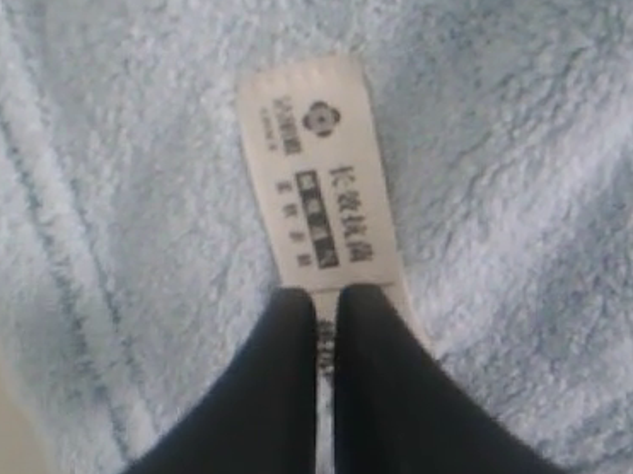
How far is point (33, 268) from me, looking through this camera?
Approximately 14.5 centimeters.
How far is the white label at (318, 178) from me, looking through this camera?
Approximately 13.2 centimeters.
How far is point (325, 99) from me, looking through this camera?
Approximately 12.8 centimeters.
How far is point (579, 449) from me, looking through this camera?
Approximately 14.8 centimeters.
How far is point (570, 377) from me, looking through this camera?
Approximately 14.3 centimeters.
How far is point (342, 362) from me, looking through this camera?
Approximately 10.2 centimeters.
